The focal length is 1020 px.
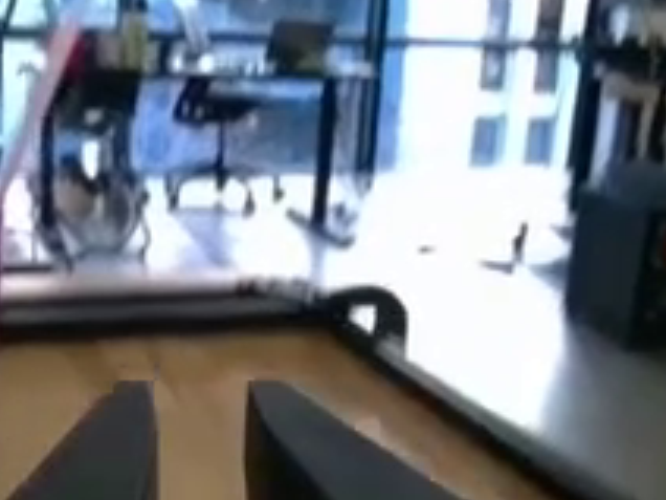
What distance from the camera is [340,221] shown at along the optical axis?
508.9cm

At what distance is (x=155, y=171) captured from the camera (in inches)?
189.72

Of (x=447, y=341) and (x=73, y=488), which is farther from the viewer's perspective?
(x=447, y=341)

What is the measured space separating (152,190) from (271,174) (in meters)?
0.603

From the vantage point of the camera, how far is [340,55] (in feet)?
16.763

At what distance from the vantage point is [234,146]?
16.253 ft

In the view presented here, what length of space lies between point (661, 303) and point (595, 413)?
2.452 feet

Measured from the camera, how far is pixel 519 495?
0.592 meters

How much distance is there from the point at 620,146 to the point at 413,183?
1.106 metres

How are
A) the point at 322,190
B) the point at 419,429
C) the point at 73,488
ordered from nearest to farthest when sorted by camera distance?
the point at 73,488
the point at 419,429
the point at 322,190

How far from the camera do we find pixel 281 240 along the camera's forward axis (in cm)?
474.5

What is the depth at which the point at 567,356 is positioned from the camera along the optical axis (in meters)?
3.624

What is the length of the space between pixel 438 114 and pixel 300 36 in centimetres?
80.2

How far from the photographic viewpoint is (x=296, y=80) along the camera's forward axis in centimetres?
495.7

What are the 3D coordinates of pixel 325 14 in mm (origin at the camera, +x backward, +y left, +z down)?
(-5066, 56, -1142)

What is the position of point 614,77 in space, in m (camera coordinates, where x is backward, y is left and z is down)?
(-4.224, -1.047, -0.663)

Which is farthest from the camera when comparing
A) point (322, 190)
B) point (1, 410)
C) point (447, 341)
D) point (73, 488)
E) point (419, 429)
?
point (322, 190)

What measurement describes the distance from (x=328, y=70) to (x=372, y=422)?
445.4 cm

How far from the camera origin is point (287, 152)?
5.072 m

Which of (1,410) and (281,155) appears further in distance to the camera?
(281,155)

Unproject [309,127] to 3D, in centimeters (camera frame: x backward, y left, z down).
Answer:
(-508.5, 13.3, -59.8)

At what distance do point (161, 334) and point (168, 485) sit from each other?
0.256 meters

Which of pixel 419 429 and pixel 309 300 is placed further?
pixel 309 300
